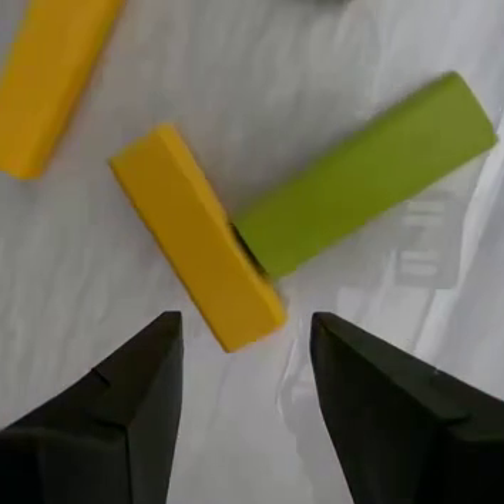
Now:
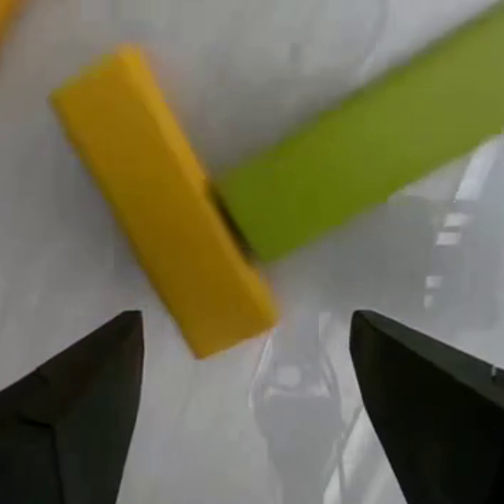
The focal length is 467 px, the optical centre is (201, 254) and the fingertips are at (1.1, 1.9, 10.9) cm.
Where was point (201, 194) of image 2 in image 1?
[223, 229]
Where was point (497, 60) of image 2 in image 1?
[434, 125]
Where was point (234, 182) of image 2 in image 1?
[247, 220]
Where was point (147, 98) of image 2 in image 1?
[180, 165]
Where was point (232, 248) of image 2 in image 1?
[248, 266]
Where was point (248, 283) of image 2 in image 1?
[262, 294]
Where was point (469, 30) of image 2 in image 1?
[410, 105]
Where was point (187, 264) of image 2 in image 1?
[215, 280]
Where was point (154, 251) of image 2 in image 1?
[190, 270]
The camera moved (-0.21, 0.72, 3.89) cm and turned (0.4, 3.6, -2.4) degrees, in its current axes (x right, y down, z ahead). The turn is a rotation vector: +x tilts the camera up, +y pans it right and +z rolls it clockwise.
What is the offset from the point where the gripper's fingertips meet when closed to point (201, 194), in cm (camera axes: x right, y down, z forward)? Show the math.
Same point in image 1: (223, 229)
Lens distortion: small
With the camera's turn undone = (223, 229) rotated by (-0.4, -3.6, 2.4) degrees = (195, 233)
Disparity in y = 233 - 194 = 39 px
Pixels from centre = 233 - 254 = -21 px
Depth = (focal length × move down - pixels from centre × move ahead) / disparity = (467 × 0.72 - (-21) × 3.89) / 39 = (336.24 - (-81.69)) / 39 = 417.93 / 39 = 10.7 cm
Right of the camera = (x - centre x) × depth / focal length = (201 - 201) × 10.7 / 467 = 0.0 cm
Down from the camera = (y - centre y) × depth / focal length = (194 - 254) × 10.7 / 467 = -1.4 cm
From the fingertips = (right, down, depth) - fingertips = (0.0, -1.4, 10.7) - (1.1, 1.9, 10.9) = (-1.1, -3.3, -0.2) cm
Between the fingers? no
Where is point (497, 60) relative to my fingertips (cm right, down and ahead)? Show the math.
Same point in image 1: (434, 125)
Lens distortion: small
With the camera's turn undone = (434, 125) rotated by (-0.4, -3.6, 2.4) degrees = (403, 141)
Disparity in x = 403 - 497 = -94 px
Pixels from centre = 403 - 201 = 202 px
Depth = (focal length × move right - pixels from centre × move ahead) / disparity = (467 × (-0.21) - 202 × 3.89) / (-94) = (-98.07 - 785.78) / (-94) = -883.85 / (-94) = 9.4 cm
Right of the camera ≈ 6.1 cm
Down from the camera ≈ -4.0 cm
From the fingertips = (right, down, depth) - fingertips = (6.1, -4.0, 9.4) - (1.1, 1.9, 10.9) = (5.0, -5.9, -1.5) cm
Between the fingers? no
